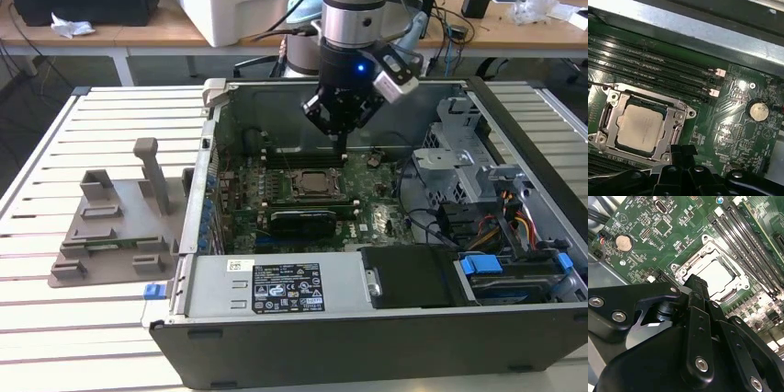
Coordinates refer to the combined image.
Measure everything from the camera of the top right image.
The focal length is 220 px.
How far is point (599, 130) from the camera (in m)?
0.228
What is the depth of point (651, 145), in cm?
22.7
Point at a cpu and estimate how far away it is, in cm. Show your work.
Position in the image: (640, 126)
Opposite edges: (617, 121), (658, 134)
Apparent span = sqrt((658 - 617)^2 + (134 - 121)^2) = 43 px
Real span ≈ 4.4 cm
Depth = focal length * real span / apparent span = 220 * 4.4 / 43 = 22.5 cm
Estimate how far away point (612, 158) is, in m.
0.234
